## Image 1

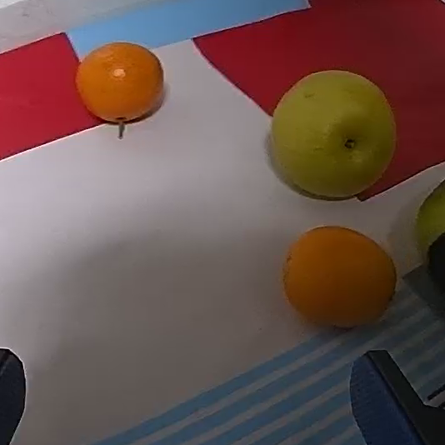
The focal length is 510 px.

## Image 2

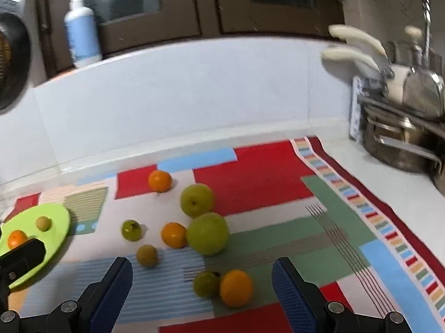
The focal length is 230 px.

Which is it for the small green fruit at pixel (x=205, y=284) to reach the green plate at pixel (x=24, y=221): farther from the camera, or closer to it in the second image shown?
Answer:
Farther
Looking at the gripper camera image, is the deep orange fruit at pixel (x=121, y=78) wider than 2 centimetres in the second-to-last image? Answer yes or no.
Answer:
Yes
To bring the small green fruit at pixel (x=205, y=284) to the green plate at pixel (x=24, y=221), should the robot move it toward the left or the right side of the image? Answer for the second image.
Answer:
Left
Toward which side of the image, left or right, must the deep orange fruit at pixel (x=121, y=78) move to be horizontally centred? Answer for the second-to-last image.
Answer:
Right
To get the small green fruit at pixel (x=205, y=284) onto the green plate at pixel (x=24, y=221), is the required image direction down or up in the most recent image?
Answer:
Up
